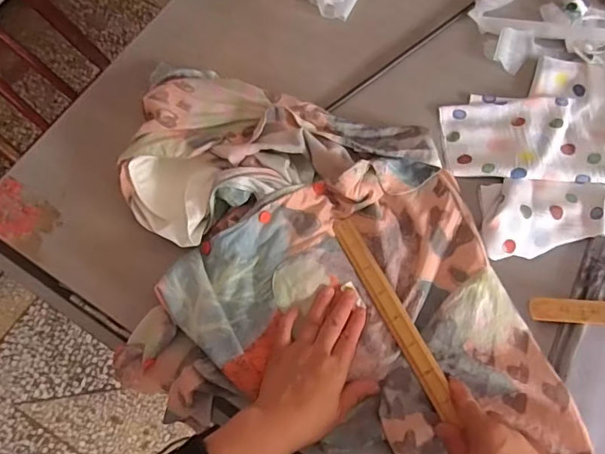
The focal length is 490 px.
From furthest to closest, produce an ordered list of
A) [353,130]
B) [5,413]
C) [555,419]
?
1. [5,413]
2. [353,130]
3. [555,419]

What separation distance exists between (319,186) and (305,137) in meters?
0.06

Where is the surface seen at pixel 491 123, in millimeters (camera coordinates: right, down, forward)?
(253, -138, 641)

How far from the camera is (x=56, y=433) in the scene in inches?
53.41

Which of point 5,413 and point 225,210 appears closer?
point 225,210

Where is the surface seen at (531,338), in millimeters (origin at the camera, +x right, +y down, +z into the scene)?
(256, 124, 539)

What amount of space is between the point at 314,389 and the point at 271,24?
1.763ft

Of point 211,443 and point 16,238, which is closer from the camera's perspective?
point 211,443

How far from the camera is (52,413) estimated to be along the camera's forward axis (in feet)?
4.52

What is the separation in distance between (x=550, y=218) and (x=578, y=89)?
21.1 centimetres

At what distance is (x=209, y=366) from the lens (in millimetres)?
539

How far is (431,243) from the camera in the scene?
57.5cm

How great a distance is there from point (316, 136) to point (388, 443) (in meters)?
0.36

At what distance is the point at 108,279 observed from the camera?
0.63m

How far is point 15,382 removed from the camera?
4.676ft

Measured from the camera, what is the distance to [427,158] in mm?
610

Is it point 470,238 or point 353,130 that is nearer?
point 470,238

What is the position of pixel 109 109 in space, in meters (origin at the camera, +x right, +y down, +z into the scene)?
(-0.268, -0.164, 0.699)

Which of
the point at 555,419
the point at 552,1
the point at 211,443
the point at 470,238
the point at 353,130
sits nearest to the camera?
the point at 211,443

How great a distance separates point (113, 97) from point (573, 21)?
67.0 centimetres

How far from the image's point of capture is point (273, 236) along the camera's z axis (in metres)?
0.60

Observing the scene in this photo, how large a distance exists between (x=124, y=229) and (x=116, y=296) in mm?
84

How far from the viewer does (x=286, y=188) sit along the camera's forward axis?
0.60 meters
